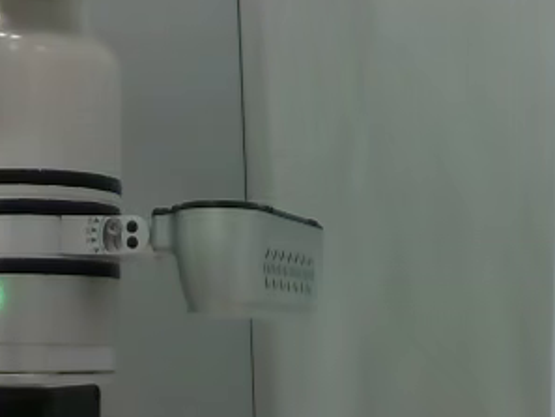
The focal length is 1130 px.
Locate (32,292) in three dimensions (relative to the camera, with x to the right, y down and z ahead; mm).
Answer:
(-92, 32, 442)

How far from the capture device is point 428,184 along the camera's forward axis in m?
1.247

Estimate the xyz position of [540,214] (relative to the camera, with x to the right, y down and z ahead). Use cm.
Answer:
(24.2, 0.4, 102.7)

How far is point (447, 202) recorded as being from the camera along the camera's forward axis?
1.205 metres

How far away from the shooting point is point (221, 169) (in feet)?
6.139

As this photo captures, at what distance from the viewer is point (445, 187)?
3.961 ft

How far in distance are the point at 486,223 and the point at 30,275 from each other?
748 mm

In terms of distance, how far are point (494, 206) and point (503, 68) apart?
13.5cm

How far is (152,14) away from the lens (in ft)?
6.032

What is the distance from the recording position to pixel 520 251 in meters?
1.066

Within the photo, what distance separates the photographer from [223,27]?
183.7cm

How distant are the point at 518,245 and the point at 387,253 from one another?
31.9 centimetres

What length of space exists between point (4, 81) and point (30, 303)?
8.7 cm

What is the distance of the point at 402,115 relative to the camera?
1297 millimetres

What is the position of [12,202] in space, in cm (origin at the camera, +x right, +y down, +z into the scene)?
(-10.0, -0.1, 44.7)

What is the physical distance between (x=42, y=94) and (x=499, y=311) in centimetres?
74.4

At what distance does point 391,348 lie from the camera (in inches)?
54.51

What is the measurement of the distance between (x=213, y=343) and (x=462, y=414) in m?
0.844
